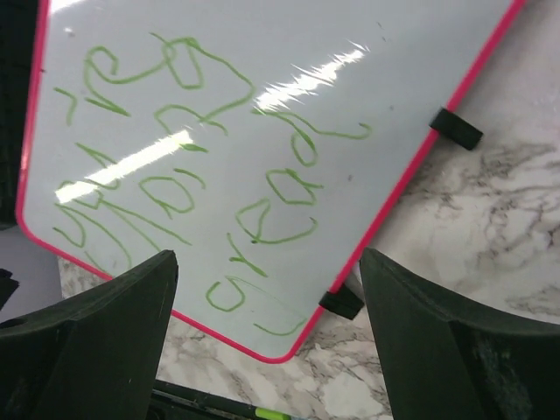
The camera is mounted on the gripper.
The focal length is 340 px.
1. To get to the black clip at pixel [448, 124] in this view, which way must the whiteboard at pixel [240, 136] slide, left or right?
Right.
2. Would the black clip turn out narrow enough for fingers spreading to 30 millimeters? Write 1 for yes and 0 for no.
1
